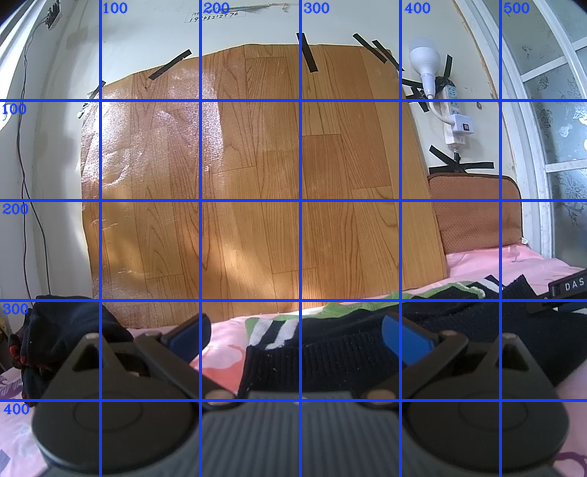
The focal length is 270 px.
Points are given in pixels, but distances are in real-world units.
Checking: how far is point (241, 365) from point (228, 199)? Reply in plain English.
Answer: Between point (241, 365) and point (228, 199), the distance is 32.1 cm.
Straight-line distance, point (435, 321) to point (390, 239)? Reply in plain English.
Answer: In the real scene, point (435, 321) and point (390, 239) are separated by 27.3 cm, point to point.
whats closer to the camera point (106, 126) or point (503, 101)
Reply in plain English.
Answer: From the camera's viewpoint, the closer of point (106, 126) and point (503, 101) is point (106, 126).
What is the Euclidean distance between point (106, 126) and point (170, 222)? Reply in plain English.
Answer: The vector from point (106, 126) to point (170, 222) has a length of 28.9 cm.
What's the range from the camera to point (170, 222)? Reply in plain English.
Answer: Point (170, 222) has a depth from the camera of 49.6 cm.
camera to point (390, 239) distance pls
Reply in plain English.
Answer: From the viewpoint of this photo, point (390, 239) is 54.3 cm away.
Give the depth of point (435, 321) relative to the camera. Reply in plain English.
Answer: The camera depth at point (435, 321) is 29.4 cm.
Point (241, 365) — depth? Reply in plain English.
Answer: Looking through the camera, point (241, 365) is about 30.0 cm away.
